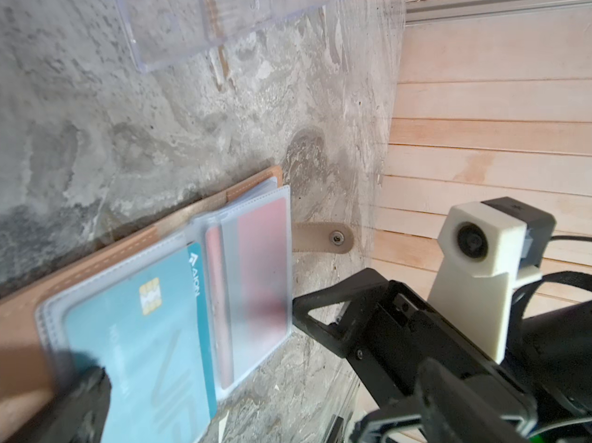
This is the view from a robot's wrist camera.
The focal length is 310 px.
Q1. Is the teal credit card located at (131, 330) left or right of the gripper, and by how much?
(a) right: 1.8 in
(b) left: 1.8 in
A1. b

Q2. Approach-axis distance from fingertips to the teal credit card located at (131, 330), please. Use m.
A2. 0.016 m

